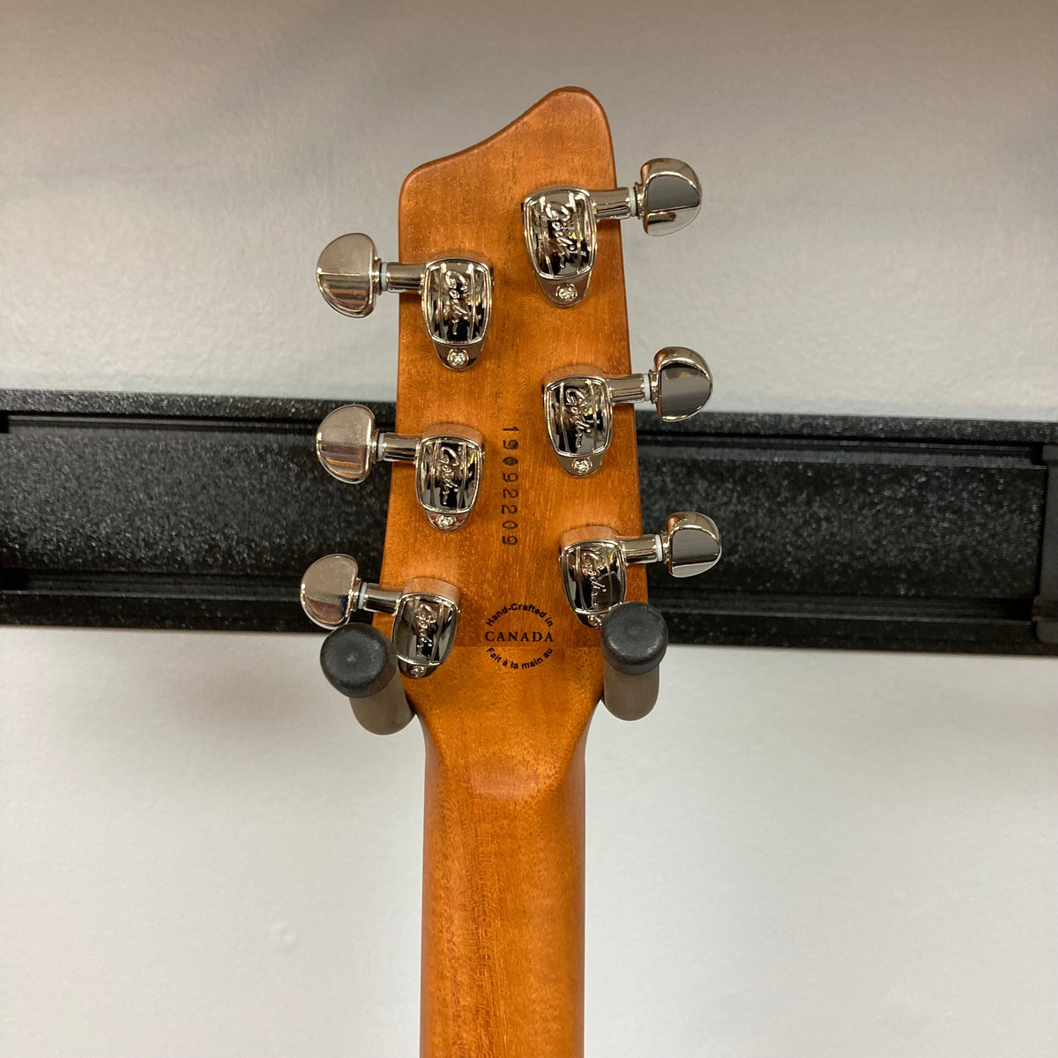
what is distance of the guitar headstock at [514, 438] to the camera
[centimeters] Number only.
33.8
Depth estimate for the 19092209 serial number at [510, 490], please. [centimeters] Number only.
33.9
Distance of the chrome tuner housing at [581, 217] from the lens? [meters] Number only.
0.316
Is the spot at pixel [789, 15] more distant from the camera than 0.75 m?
no
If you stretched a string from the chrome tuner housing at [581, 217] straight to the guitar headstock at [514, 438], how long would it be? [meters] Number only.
0.061
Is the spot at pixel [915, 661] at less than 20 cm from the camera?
no
